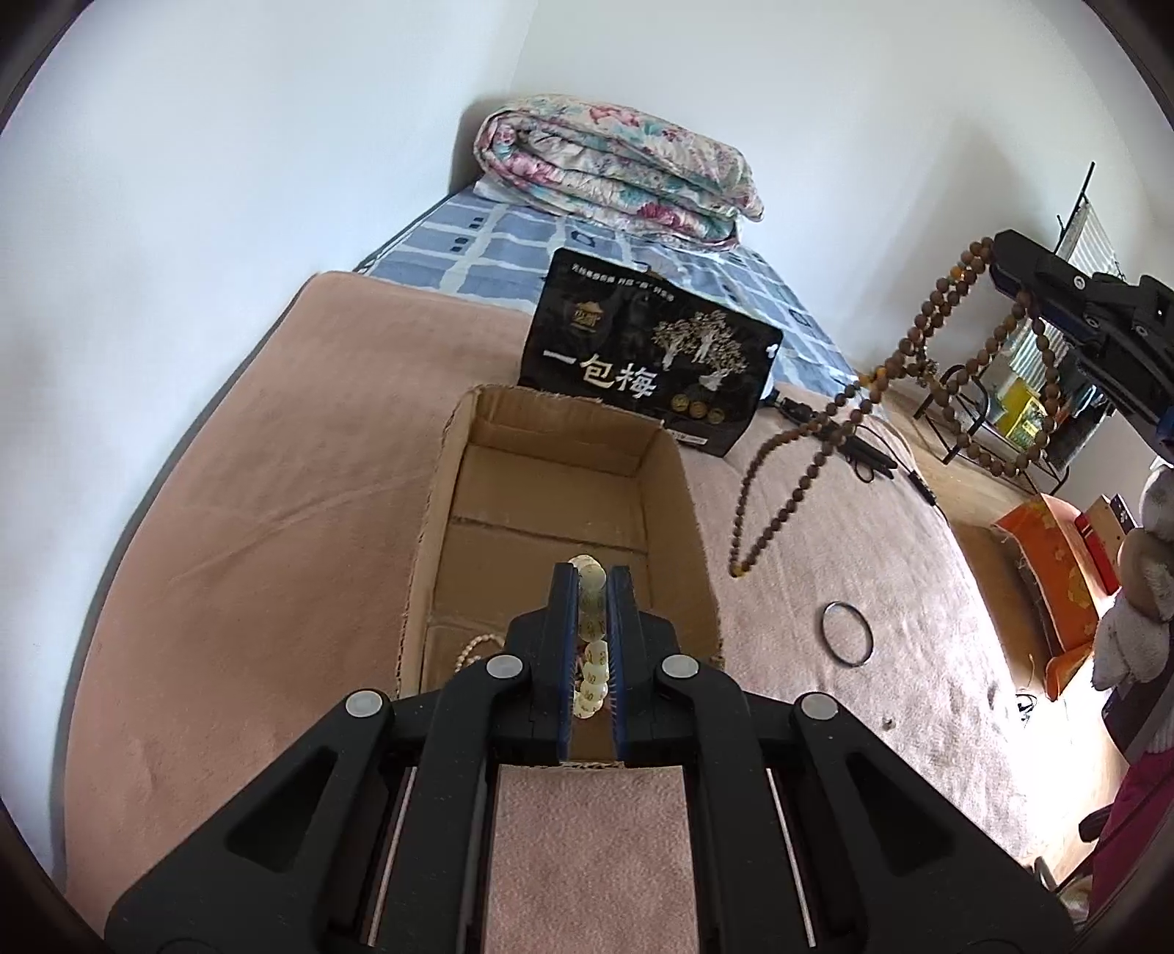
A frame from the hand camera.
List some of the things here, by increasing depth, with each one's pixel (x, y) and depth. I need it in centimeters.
- cardboard box: [526, 481], 36.1 cm
- black snack bag: [618, 335], 40.7 cm
- floral quilt: [628, 169], 93.1 cm

